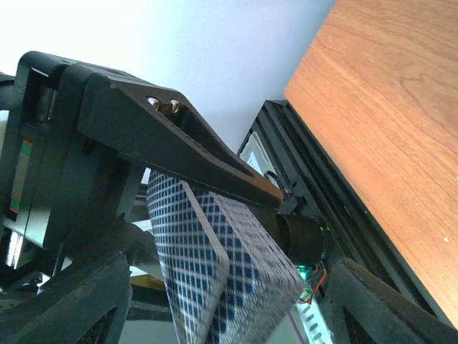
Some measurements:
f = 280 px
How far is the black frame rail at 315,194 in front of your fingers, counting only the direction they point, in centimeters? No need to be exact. 26 centimeters
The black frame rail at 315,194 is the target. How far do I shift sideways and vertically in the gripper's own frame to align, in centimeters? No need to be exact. Right: 11 centimeters; down: 12 centimeters
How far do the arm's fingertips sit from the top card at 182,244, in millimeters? 20 millimeters
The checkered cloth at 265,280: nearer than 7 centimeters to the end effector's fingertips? Yes
